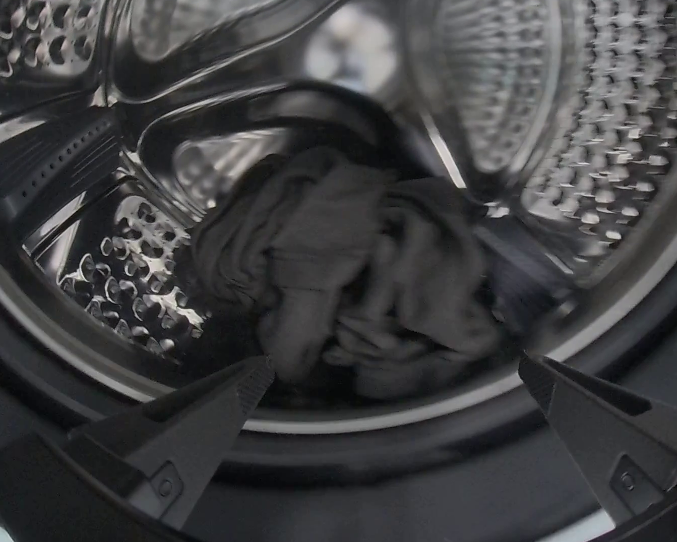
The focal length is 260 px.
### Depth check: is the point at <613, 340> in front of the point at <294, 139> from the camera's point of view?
Yes

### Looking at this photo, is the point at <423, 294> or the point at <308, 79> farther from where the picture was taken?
The point at <308, 79>

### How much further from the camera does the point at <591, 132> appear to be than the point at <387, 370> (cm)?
~5.1 centimetres

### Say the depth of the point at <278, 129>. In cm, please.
~22.0 centimetres

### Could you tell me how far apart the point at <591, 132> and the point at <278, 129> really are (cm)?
~32.2 centimetres

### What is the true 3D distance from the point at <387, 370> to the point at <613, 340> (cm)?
~10.6 centimetres

